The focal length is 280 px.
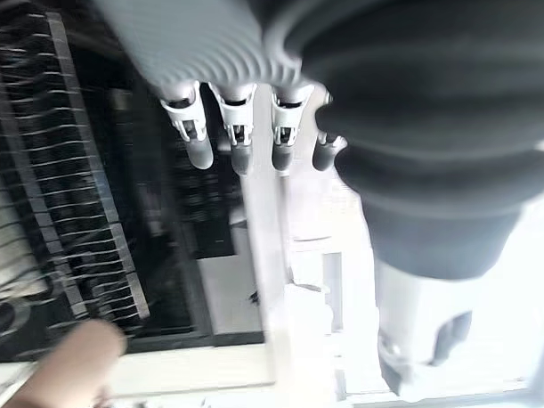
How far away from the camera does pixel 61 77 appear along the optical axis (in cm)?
36.9

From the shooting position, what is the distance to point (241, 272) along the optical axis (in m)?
0.42

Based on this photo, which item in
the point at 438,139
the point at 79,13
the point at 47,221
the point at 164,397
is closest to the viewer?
the point at 438,139

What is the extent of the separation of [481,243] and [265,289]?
0.32m

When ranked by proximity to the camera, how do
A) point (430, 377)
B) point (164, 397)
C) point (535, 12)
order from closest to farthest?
point (535, 12)
point (430, 377)
point (164, 397)

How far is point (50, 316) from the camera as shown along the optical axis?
0.47 metres

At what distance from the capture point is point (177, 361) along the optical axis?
1.568 ft

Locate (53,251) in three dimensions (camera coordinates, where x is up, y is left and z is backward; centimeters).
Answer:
(-7.4, 33.5, -43.3)

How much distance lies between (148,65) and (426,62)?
79 mm

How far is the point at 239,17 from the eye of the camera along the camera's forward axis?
0.07 m

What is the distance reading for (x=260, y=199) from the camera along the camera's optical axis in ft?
1.14

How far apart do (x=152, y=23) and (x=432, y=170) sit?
0.08 m

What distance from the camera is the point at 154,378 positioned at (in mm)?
493

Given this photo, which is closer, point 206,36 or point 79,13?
point 206,36

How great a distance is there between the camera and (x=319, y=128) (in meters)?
0.08

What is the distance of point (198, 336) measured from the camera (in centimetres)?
45.9

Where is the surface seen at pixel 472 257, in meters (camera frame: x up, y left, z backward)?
(-0.019, -0.071, -0.095)

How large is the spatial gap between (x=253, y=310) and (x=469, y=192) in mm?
406

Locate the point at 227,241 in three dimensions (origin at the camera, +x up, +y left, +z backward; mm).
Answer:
(-56, 66, -406)

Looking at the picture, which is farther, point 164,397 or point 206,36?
point 164,397

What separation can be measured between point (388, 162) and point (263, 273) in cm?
31.4

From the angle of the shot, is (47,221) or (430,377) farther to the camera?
(47,221)

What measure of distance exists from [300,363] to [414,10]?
1.523 ft
